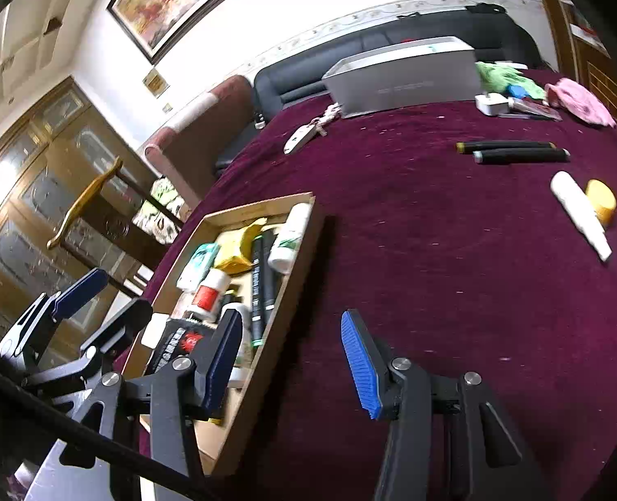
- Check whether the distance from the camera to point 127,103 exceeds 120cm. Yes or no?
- yes
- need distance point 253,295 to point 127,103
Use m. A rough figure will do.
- That's roughly 3.13m.
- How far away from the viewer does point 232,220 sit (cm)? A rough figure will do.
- I'd say 36cm.
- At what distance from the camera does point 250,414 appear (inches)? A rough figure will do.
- Roughly 7in from the viewpoint.
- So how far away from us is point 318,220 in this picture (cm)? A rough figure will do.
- Close to 28cm.
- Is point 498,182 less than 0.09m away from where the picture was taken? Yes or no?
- no
